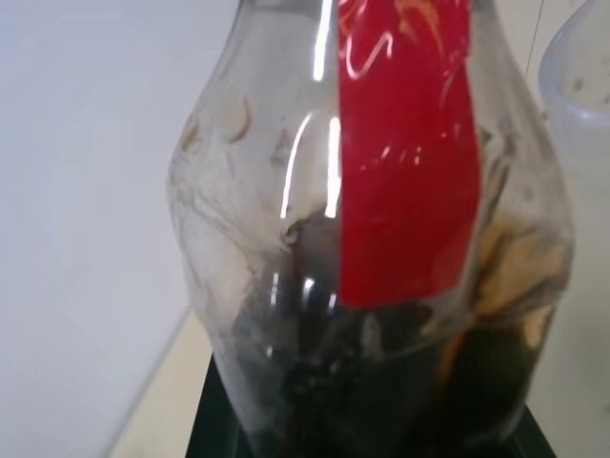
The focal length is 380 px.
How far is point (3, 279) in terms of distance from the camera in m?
0.404

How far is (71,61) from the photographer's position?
390mm

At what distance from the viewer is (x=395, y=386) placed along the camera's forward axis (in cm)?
7.8

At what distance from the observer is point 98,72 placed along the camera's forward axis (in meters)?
0.411

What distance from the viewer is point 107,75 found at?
0.415 meters

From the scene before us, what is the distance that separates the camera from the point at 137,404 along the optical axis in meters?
0.481

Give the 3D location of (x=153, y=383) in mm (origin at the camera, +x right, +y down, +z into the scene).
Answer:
(-198, 198, 486)

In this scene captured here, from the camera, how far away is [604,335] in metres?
0.210

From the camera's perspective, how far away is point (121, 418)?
1.535ft

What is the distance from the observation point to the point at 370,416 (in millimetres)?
72

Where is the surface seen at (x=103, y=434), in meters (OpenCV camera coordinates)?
(-0.247, 0.249, 0.452)
